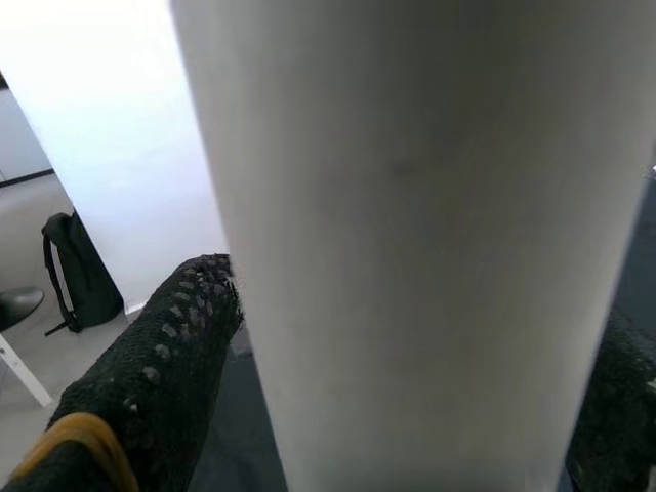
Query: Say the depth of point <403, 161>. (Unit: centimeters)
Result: 4.8 cm
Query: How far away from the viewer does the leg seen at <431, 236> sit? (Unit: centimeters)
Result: 4.6 cm
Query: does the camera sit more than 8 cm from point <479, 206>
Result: no
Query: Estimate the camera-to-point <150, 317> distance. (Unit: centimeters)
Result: 6.7 cm
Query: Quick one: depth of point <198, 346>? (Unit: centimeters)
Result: 6.8 cm
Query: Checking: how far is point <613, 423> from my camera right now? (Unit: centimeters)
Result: 6.3 cm
